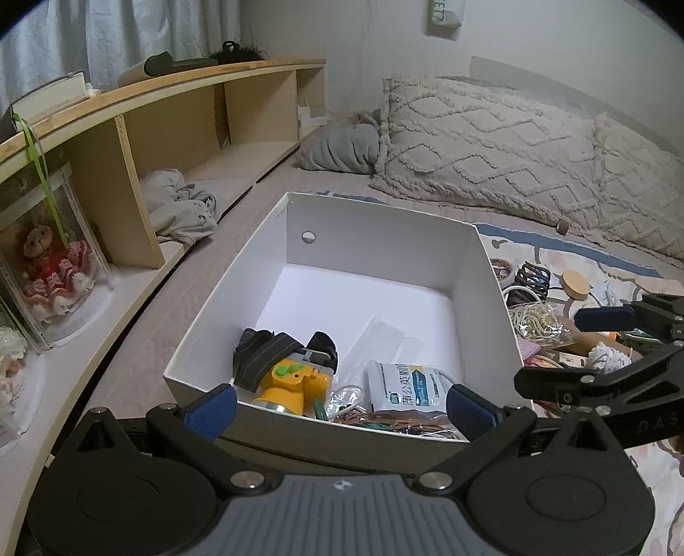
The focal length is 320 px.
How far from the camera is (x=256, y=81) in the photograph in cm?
76.7

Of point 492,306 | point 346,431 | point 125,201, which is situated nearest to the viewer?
point 346,431

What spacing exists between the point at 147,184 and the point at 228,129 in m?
0.56

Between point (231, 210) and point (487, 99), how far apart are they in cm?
70.6

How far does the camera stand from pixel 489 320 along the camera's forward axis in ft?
1.00

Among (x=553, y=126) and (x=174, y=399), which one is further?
(x=553, y=126)

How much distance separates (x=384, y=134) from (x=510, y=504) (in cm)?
85.2

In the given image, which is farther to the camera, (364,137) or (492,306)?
(364,137)

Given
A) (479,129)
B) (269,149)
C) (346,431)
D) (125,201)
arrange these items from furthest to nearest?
(269,149) → (479,129) → (125,201) → (346,431)

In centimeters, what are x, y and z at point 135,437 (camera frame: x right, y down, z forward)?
(-6.3, 3.8, 7.8)

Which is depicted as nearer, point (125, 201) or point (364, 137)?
point (125, 201)

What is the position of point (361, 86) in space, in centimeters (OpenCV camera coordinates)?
(8.2, -88.0, 101.0)

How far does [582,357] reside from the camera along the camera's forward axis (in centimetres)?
34.8

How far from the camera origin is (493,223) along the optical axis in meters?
0.67

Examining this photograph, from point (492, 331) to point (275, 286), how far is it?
0.28 metres

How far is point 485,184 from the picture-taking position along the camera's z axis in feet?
2.23

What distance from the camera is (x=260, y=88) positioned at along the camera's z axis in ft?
2.57

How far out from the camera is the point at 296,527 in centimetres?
4.7

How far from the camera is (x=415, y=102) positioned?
671mm

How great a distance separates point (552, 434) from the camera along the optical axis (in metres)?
0.08

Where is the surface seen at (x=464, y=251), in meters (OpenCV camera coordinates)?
(0.171, -0.085, 0.414)

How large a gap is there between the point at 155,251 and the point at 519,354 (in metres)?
0.48

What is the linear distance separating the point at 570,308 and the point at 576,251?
21.8cm
